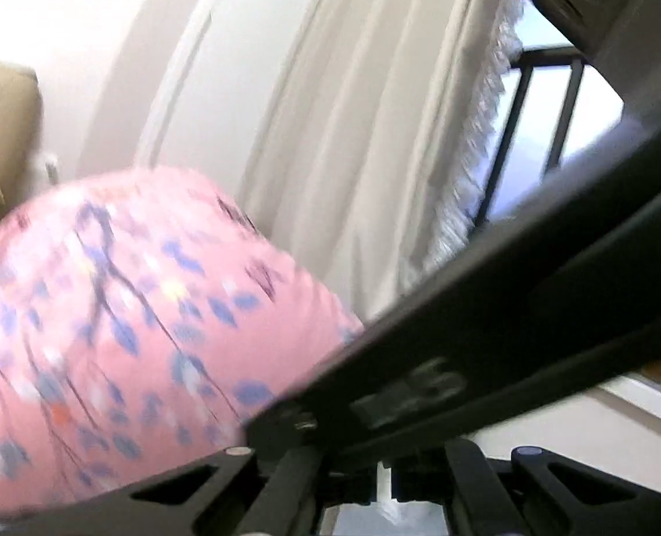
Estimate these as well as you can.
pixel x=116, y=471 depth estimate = 15.4 inches
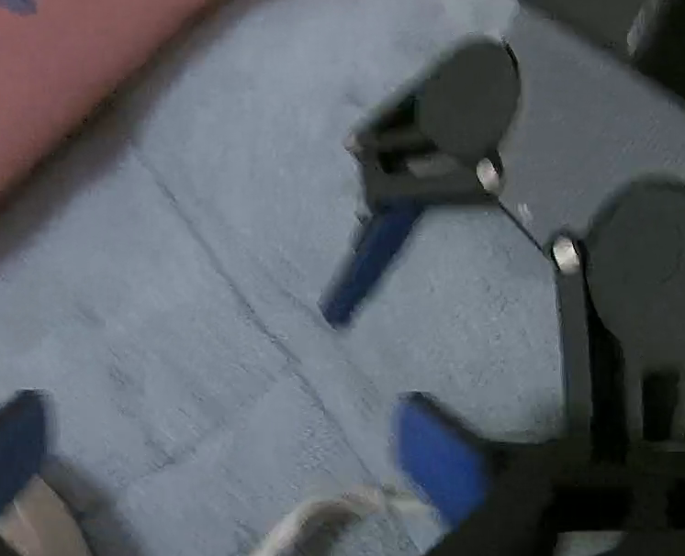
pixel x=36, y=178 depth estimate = 17.0 inches
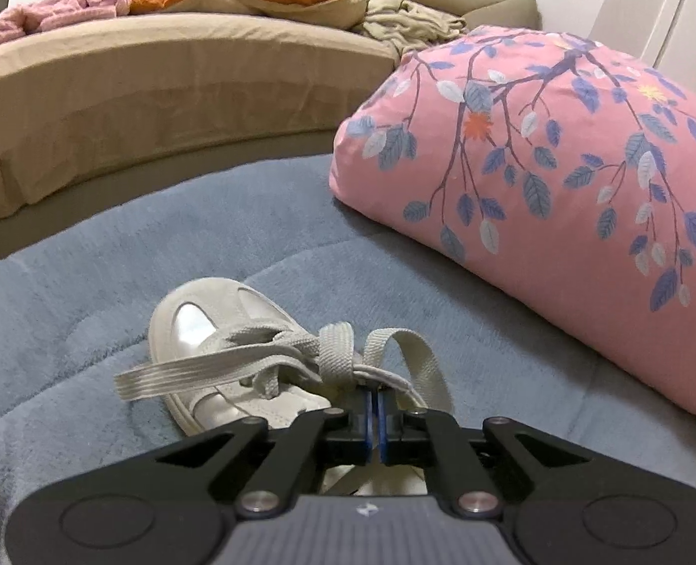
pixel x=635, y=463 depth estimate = 8.8 inches
